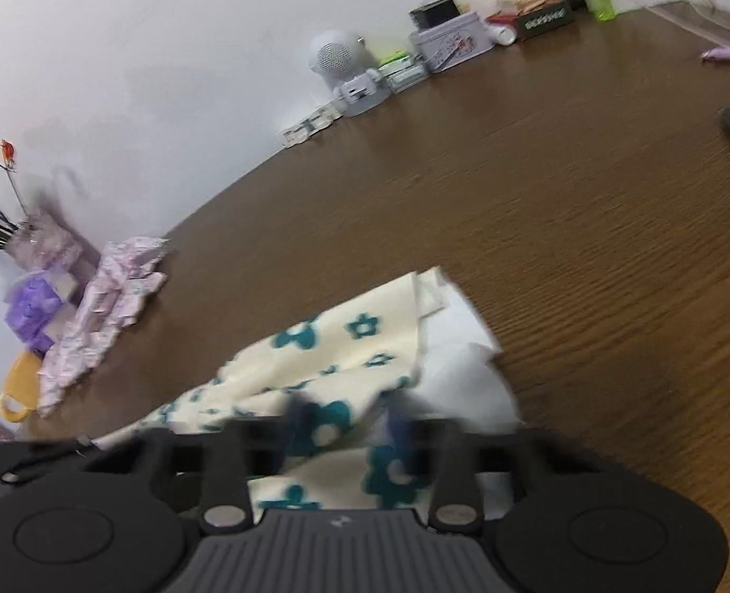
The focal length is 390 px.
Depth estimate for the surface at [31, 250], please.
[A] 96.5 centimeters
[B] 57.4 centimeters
[B]
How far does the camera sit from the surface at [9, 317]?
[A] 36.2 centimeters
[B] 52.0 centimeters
[B]
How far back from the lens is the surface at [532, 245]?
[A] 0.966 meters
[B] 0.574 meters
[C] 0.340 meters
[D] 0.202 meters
[D]
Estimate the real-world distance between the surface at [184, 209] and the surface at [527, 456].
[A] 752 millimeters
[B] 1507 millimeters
[A]
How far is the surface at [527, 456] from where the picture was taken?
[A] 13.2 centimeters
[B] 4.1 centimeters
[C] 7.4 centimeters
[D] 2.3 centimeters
[C]
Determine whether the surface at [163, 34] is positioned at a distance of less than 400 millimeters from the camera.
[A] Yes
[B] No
[B]
